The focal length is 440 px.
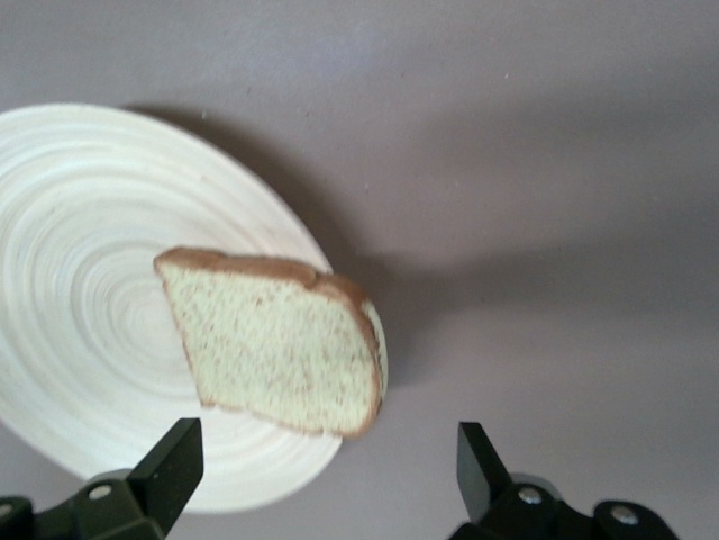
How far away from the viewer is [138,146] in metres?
0.240

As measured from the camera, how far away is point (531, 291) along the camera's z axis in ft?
0.862

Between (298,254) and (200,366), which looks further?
(200,366)

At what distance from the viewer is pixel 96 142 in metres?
0.243

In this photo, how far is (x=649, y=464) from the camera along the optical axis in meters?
0.297

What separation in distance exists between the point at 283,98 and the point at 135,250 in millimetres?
137

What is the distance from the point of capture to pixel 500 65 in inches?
8.62

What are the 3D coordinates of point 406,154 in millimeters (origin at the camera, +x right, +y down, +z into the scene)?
(25, -66, 244)

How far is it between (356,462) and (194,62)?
0.984 ft

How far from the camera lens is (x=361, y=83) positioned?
233mm

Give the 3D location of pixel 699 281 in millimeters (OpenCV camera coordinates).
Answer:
(191, 6, 244)

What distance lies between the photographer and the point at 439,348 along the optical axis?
0.289 m

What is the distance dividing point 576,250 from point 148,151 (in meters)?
0.248

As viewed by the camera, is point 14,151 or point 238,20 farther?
point 14,151

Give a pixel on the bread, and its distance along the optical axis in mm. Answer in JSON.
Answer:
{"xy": [279, 343], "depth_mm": 246}

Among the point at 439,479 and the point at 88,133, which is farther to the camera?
the point at 439,479

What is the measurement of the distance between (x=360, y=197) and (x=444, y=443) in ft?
0.629

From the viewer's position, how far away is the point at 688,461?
291 millimetres
